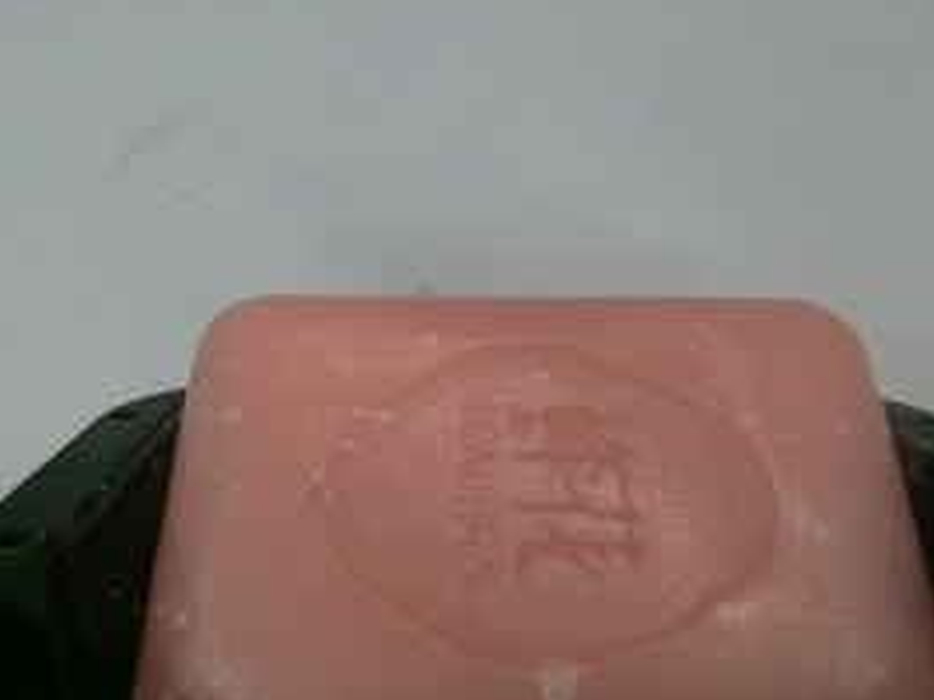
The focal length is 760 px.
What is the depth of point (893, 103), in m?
0.155
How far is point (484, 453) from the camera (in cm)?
7.5
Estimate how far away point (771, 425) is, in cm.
7.7
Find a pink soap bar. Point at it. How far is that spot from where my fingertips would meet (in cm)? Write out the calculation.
Where the fingertips would meet: at (510, 449), depth ≈ 11.2 cm
Pink soap bar: at (550, 547), depth ≈ 7.0 cm
Forward = object depth - fingertip depth = 7.0 - 11.2 = -4.2 cm
Right of the fingertips ≈ 0.0 cm
Down from the fingertips ≈ 0.7 cm
Distance = √(forward² + right² + down²) = √((-4.2)² + 0.0² + 0.7²) = 4.3 cm
